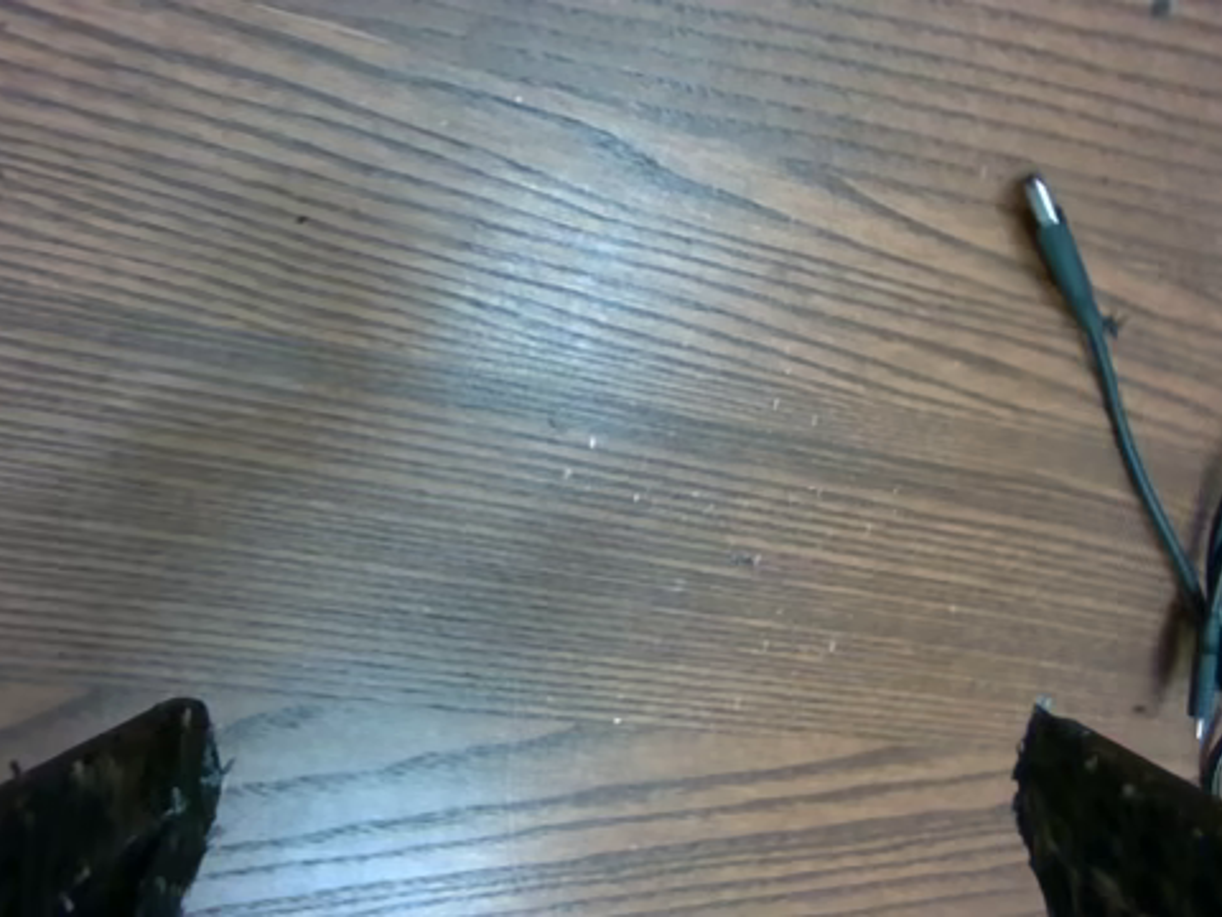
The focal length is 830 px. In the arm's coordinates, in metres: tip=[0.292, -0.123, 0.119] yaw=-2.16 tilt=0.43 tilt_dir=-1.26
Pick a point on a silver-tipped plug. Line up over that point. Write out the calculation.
Silver-tipped plug: pixel (1039, 194)
Spot straight below the gripper: (494, 527)
Error right in the picture ~ 0.159 m
Error up in the picture ~ 0.094 m
Picture right, in the arm's axes = (cos(yaw), sin(yaw)) = (cos(-2.16), sin(-2.16)) = (-0.556, -0.831)
Picture up, in the arm's axes = (-sin(yaw), cos(yaw)) = (0.831, -0.556)
Move = error right * picture right + error up * picture up = 0.159 * (-0.556, -0.831) + 0.094 * (0.831, -0.556) = (-0.010, -0.184) m
Goal = tip + move = (0.292, -0.123) + (-0.010, -0.184) = (0.282, -0.307) m
Length of the move = sqrt((-0.010)**2 + (-0.184)**2) = 0.184 m
Lined up before moving (within 0.02 m)? 0.184 >= 0.02, so no
